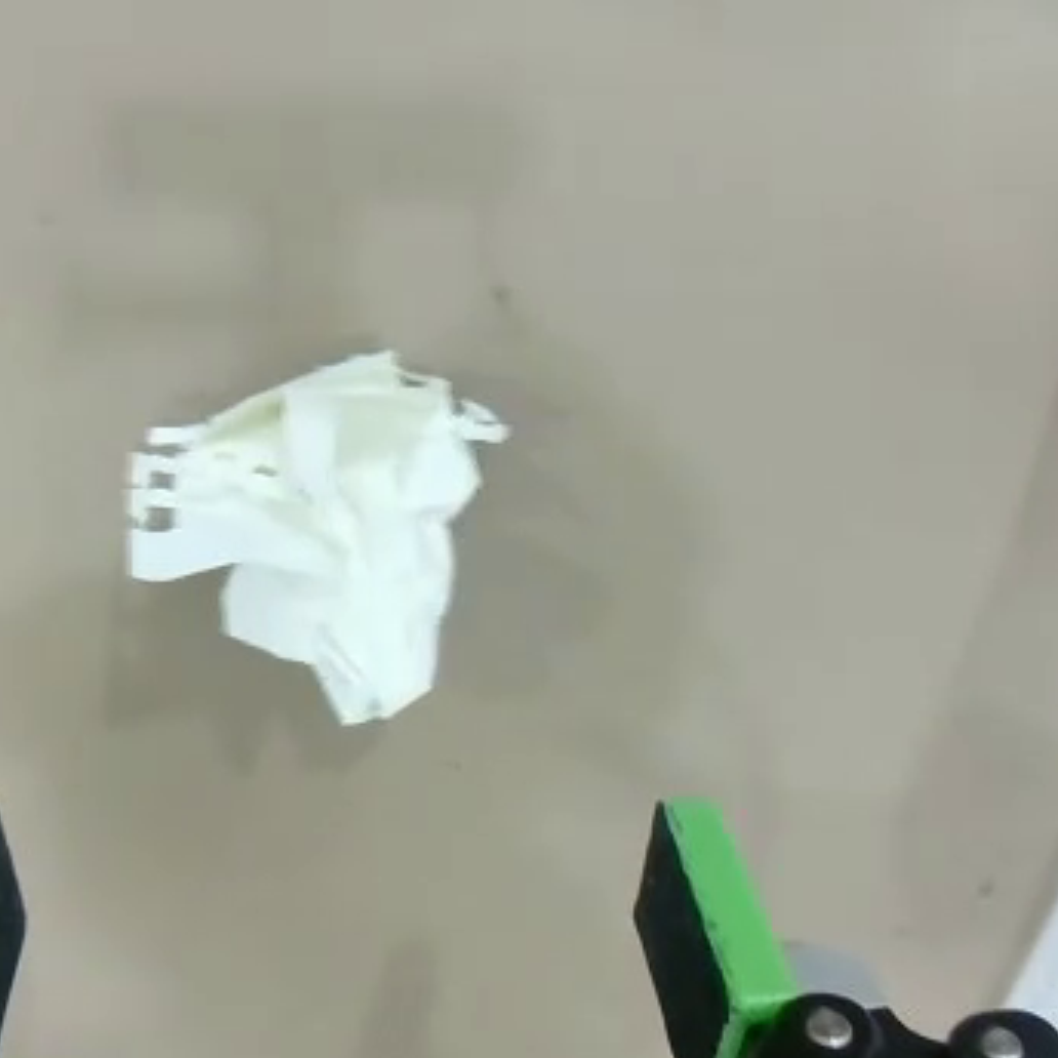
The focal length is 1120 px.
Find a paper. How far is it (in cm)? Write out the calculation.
Position in the image: (321, 490)
Edges: (234, 639), (417, 376)
Size in pixels = √((417 − 234)² + (639 − 376)²) = 320 px
Actual size ≈ 5.8 cm
Distance = focal length × actual size / size in pixels = 1120 × 5.8 / 320 = 20.3 cm
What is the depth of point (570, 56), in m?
0.200
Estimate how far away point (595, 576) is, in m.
0.227
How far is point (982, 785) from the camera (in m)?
0.250
